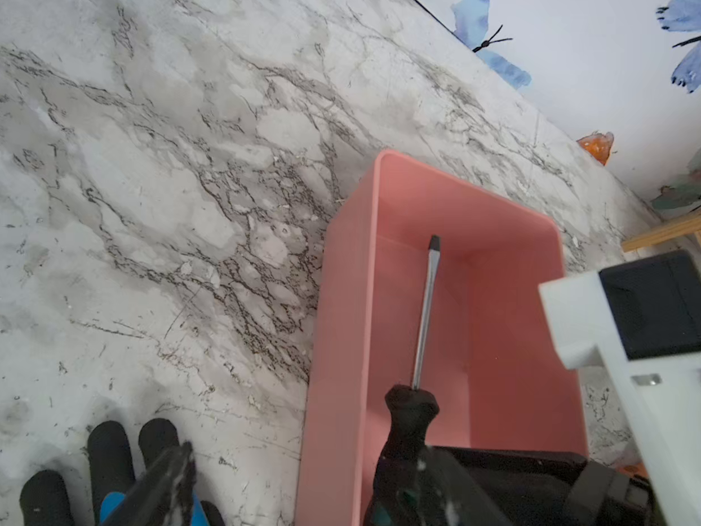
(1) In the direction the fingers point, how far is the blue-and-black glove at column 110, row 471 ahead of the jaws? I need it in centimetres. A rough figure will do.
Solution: 5
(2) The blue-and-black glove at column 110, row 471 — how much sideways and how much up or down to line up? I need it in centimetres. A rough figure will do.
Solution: left: 9, down: 8
